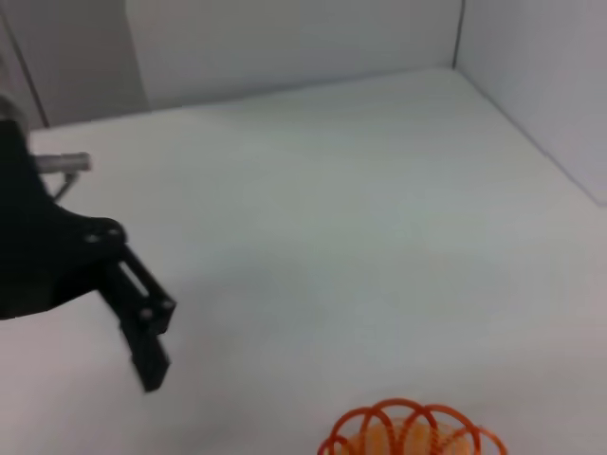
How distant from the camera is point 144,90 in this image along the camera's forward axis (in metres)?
0.698

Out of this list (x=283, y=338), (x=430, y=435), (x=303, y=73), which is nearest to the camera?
(x=430, y=435)

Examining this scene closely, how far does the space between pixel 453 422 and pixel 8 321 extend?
13.57 inches

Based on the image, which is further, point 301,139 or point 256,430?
point 301,139

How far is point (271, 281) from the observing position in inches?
18.80

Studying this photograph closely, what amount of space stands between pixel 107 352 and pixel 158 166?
0.236 m

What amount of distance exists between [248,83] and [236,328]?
0.371 m

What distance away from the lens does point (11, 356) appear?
1.416ft

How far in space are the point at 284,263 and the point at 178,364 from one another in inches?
4.84

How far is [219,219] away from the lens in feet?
1.767

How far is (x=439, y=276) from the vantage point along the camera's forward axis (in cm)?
47.3

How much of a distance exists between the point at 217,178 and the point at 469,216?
0.823 ft

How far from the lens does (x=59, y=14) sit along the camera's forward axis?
0.909m

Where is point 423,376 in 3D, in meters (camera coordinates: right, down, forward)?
(0.079, 0.104, 0.403)

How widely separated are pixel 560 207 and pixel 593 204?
0.031 m

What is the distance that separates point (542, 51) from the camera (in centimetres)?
56.5

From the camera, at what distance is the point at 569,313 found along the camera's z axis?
1.442ft

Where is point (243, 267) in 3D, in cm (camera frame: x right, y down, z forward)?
(-5.7, 3.3, 49.0)

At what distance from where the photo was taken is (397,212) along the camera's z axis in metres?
0.535

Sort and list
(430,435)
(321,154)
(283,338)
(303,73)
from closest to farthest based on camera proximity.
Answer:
1. (430,435)
2. (283,338)
3. (321,154)
4. (303,73)

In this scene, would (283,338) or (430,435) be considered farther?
(283,338)

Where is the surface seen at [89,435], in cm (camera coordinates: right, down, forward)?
(-14.5, 13.6, 38.2)

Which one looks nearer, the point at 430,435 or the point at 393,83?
the point at 430,435
